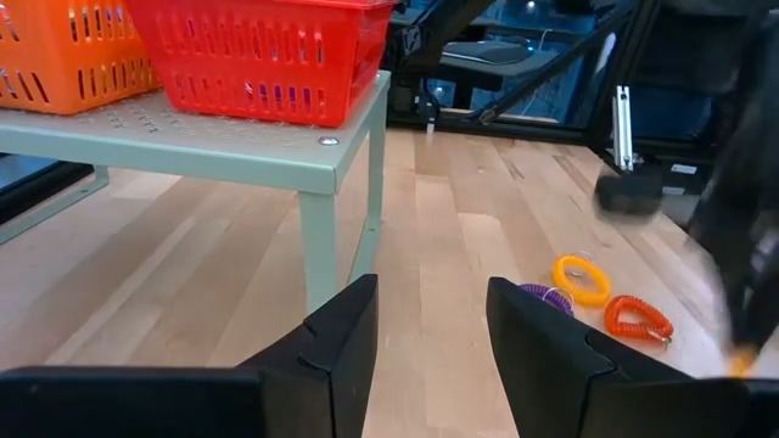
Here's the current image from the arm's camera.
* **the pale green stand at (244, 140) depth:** 7.0 inches
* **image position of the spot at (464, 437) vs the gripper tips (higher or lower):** lower
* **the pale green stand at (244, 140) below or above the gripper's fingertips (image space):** above
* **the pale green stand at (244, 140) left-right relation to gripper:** left
